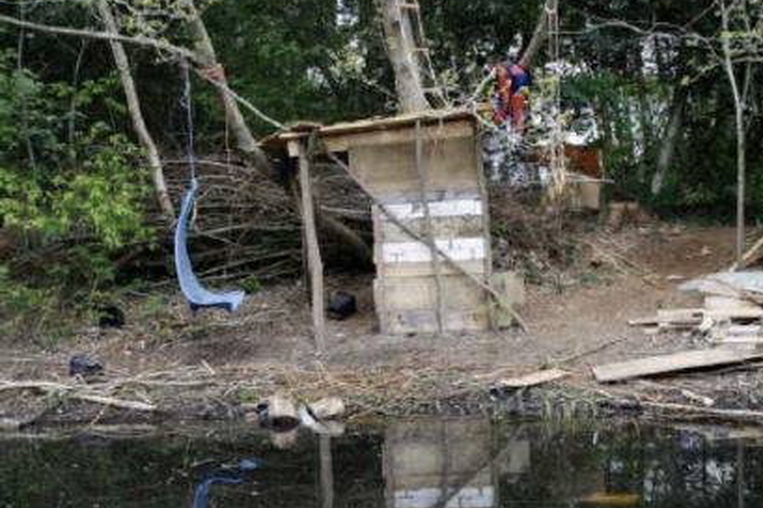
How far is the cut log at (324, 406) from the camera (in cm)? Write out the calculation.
Edges: (308, 407), (345, 402)
Actual size: about 28.9 cm
Apparent size = sqrt((345 - 308)^2 + (407 - 402)^2) = 37 px
Focal length: about 990 px
Distance from the camera = focal length * actual size / apparent size = 990 * 28.9 / 37 = 773.3 cm
